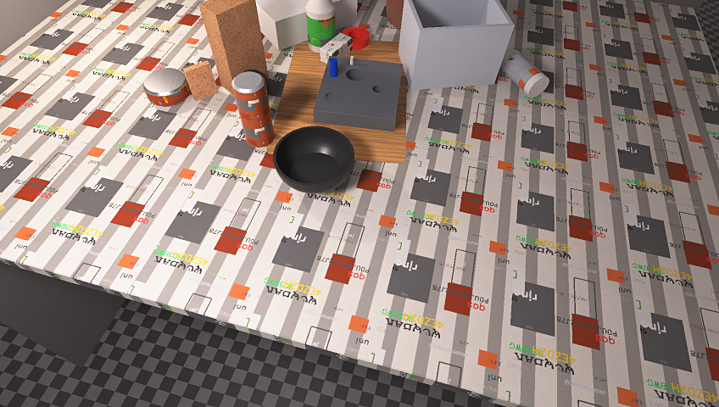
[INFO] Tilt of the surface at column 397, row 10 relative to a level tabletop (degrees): 83°
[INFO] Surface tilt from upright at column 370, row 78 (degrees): 90°
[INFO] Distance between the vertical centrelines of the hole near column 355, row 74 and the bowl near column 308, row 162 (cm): 25.0 centimeters
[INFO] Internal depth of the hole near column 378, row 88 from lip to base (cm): 1.4 centimeters
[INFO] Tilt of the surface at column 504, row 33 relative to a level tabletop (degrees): 90°
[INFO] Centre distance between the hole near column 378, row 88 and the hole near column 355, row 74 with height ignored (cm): 6.3 centimeters
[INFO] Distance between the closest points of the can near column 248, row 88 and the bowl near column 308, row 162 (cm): 4.1 centimeters
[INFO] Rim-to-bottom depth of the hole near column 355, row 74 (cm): 2.0 centimeters
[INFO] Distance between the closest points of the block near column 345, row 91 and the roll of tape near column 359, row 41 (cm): 7.6 centimeters
